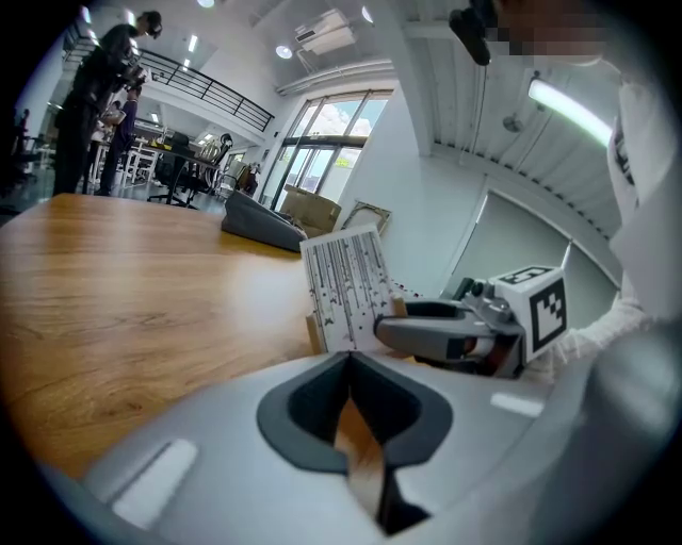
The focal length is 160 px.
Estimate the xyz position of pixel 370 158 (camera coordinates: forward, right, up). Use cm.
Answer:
(265.9, 49.4, 218.6)

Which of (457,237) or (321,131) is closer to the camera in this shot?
(457,237)

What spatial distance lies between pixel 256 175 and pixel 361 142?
3.26 meters

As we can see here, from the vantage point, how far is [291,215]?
248.9cm

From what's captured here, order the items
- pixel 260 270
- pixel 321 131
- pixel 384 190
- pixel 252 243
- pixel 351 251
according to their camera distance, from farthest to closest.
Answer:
1. pixel 321 131
2. pixel 384 190
3. pixel 252 243
4. pixel 260 270
5. pixel 351 251

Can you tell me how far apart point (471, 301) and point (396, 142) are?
3425mm

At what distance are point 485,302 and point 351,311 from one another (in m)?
0.14

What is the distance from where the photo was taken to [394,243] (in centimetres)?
252.9

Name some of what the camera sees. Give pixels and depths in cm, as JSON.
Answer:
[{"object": "card", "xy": [343, 285], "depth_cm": 16.0}]

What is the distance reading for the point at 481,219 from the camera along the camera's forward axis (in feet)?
6.55

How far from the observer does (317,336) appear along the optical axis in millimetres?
157

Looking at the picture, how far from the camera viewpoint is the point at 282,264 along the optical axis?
0.41 meters

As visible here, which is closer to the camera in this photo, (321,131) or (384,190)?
(384,190)

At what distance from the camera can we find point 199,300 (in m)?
0.17

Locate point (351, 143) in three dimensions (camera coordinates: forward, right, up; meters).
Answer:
(3.067, 0.155, 2.946)

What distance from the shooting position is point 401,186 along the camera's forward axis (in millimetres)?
2438

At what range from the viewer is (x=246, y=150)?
4532 mm

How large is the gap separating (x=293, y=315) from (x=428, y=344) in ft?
0.63
